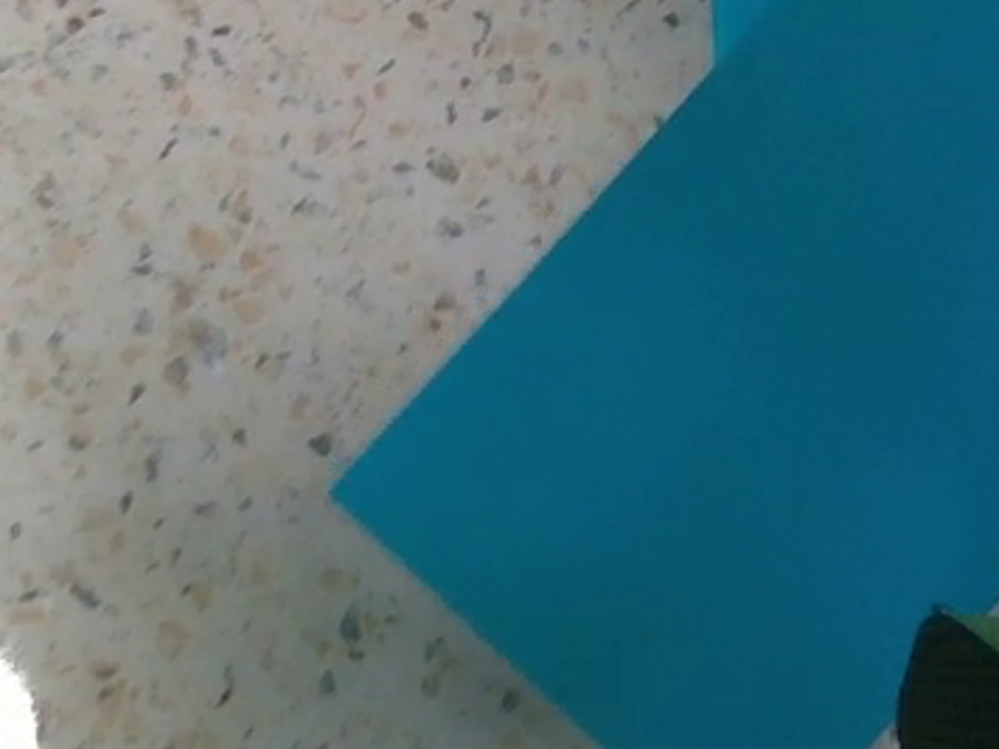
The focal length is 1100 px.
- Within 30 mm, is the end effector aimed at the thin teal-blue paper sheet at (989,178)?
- nope
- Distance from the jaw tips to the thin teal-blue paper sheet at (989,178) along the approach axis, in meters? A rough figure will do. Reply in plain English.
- For the fingertips to be even with the thin teal-blue paper sheet at (989,178), the arm must advance 0.03 m.
